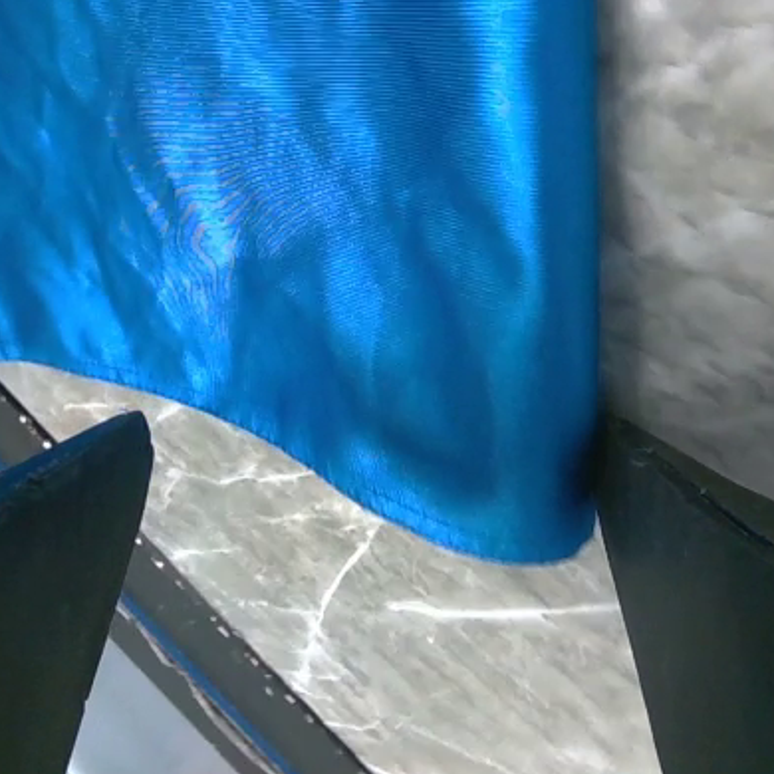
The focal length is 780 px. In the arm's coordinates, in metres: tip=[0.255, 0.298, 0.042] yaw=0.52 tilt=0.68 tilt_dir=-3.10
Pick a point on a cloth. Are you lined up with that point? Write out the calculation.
Cloth: at (245, 129)
Going straight down, the gripper lands at: (410, 397)
Gap right in the picture ≈ -0.047 m
Gap up in the picture ≈ 0.044 m
Picture right, in the arm's axes = (cos(yaw), sin(yaw)) = (cos(0.52), sin(0.52)) = (0.868, 0.497)
Picture up, in the arm's axes = (-sin(yaw), cos(yaw)) = (-0.497, 0.868)
Move = gap right · picture right + gap up · picture up = -0.047 · (0.868, 0.497) + 0.044 · (-0.497, 0.868) = (-0.063, 0.015) m
New position = tip + move = (0.255, 0.298) + (-0.063, 0.015) = (0.192, 0.313) m
Distance to move = √((-0.063)² + 0.015²) = 0.065 m
Lined up (within 0.02 m)? 0.065 ≥ 0.02, so no
